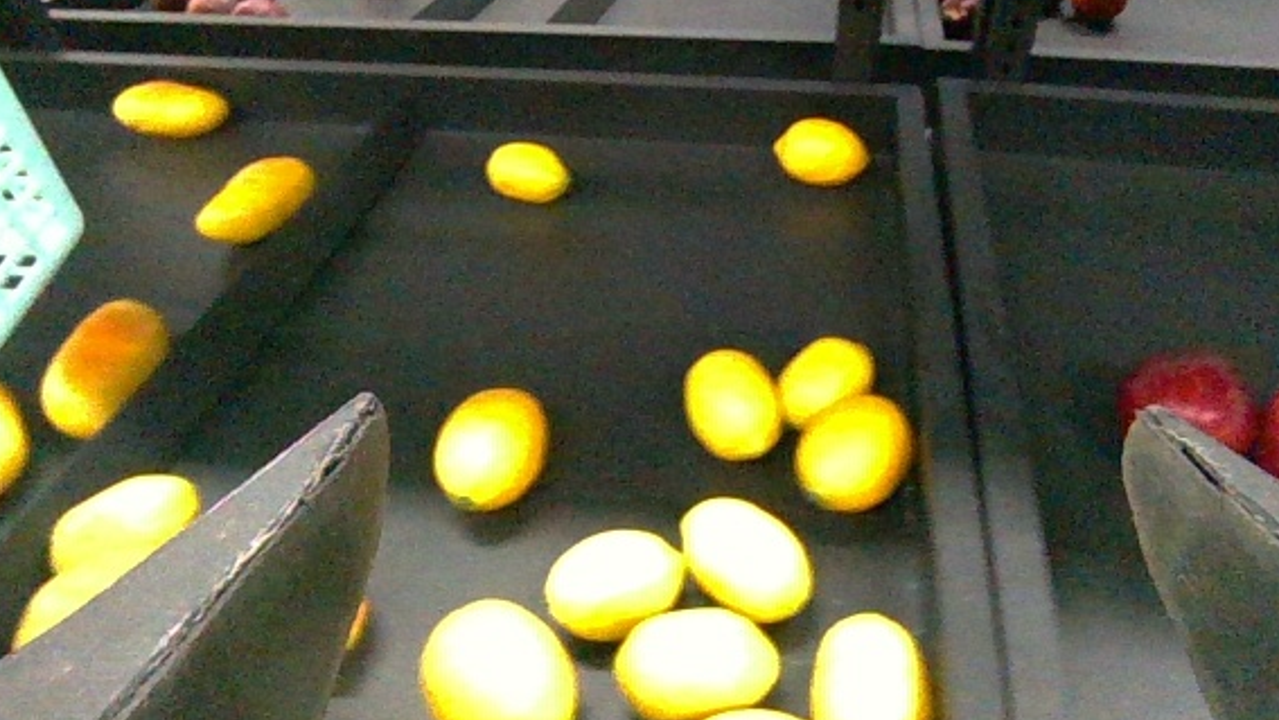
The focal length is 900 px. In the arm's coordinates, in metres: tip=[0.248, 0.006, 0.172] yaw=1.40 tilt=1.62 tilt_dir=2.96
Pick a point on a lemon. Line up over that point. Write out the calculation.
Lemon: pixel (668, 689)
Where the gripper would land: below the image
Offset right in the image ≈ -0.025 m
Offset up in the image ≈ 0.207 m
Image right, in the arm's axes = (cos(yaw), sin(yaw)) = (cos(1.40), sin(1.40)) = (0.170, 0.985)
Image up, in the arm's axes = (-sin(yaw), cos(yaw)) = (-0.985, 0.170)
Move = offset right × image right + offset up × image up = -0.025 × (0.170, 0.985) + 0.207 × (-0.985, 0.170) = (-0.208, 0.011) m
Goal = tip + move = (0.248, 0.006) + (-0.208, 0.011) = (0.040, 0.017) m
Length of the move = √((-0.208)² + 0.011²) = 0.208 m
Already lined up (within 0.02 m)? 0.208 ≥ 0.02, so no
